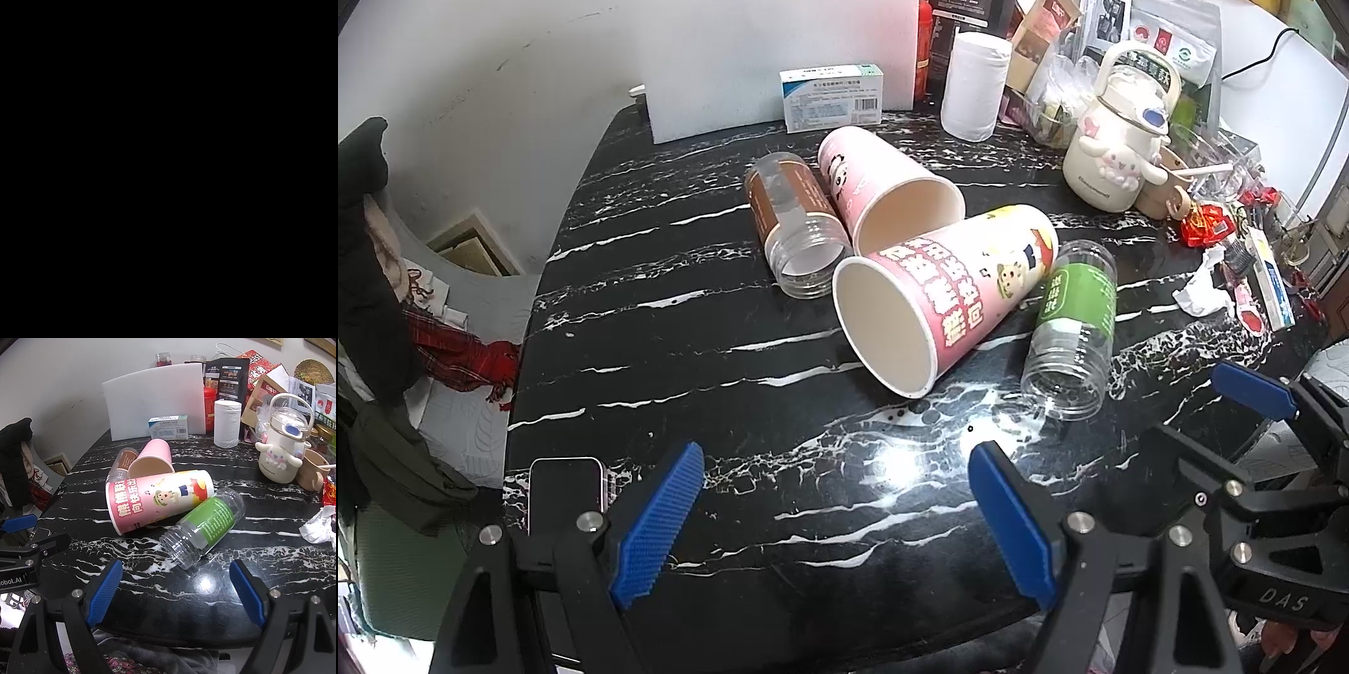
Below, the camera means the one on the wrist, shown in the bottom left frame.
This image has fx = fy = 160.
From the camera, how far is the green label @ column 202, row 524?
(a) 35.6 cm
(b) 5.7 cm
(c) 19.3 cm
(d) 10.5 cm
c
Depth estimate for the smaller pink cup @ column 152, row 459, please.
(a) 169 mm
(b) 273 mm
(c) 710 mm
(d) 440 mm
b
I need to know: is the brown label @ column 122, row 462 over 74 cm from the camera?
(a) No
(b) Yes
a
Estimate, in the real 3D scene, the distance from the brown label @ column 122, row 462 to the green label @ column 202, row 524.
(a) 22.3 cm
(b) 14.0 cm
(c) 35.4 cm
a
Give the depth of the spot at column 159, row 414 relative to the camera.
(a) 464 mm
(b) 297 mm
a
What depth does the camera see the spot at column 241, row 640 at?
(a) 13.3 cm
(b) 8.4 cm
a
